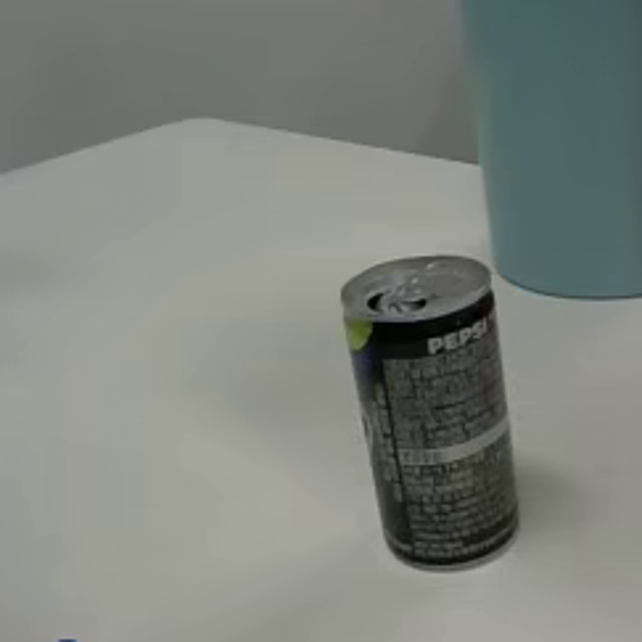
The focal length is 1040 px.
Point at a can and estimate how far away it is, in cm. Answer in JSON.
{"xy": [439, 413], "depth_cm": 35.0}
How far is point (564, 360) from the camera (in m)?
0.52
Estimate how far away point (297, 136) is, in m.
0.97
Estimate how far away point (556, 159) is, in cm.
54.8
